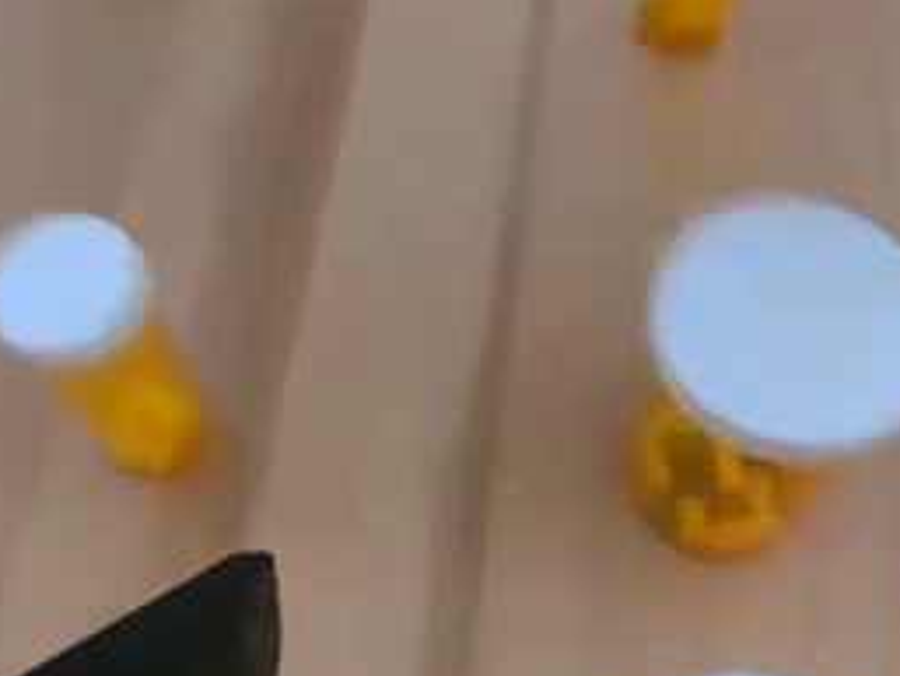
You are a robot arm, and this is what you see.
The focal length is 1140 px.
1. Suppose the small bottle located at 64,288 gets nudged to the left in the picture; would it end up more centred?
no
2. Suppose someone exchanges the positions of the round white cap located at 796,306 and the small bottle located at 64,288; where would the small bottle located at 64,288 sit relative to the round white cap located at 796,306 in the photo, left or right?
right
3. Which edge of the photo, right or left, is the round white cap located at 796,306 nearer to?
right
